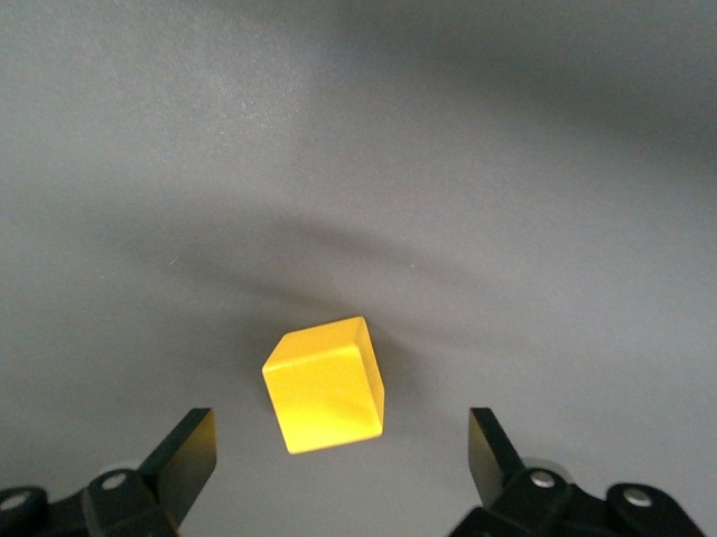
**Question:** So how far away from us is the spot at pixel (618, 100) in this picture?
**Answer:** Its depth is about 23 centimeters.

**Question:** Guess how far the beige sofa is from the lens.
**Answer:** There isn't a beige sofa in this view.

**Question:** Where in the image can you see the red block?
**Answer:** I'd need a view that shows the red block, and this one doesn't.

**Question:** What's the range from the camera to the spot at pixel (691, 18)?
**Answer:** About 22 centimeters.

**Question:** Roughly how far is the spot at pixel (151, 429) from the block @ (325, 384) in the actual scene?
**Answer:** I'd say 14 centimeters.

